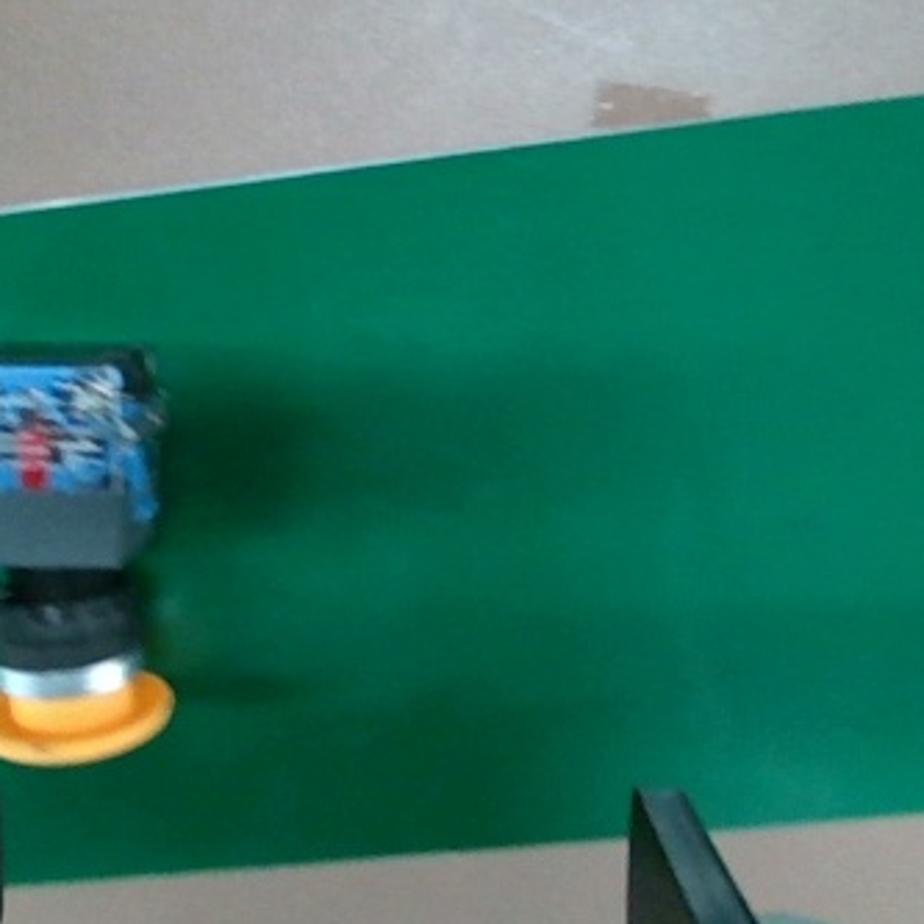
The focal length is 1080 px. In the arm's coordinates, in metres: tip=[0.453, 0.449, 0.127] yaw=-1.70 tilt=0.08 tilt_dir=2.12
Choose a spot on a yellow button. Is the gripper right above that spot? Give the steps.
Yellow button: pixel (48, 545)
Going straight down, the gripper lands at: (360, 659)
Offset right in the picture ≈ -0.051 m
Offset up in the picture ≈ 0.035 m
Picture right, in the arm's axes = (cos(yaw), sin(yaw)) = (cos(-1.70), sin(-1.70)) = (-0.129, -0.992)
Picture up, in the arm's axes = (-sin(yaw), cos(yaw)) = (0.992, -0.129)
Move = offset right * picture right + offset up * picture up = -0.051 * (-0.129, -0.992) + 0.035 * (0.992, -0.129) = (0.041, 0.046) m
Goal = tip + move = (0.453, 0.449) + (0.041, 0.046) = (0.494, 0.495) m
Distance to move = sqrt(0.041^2 + 0.046^2) = 0.062 m
Lined up (within 0.02 m)? 0.062 >= 0.02, so no
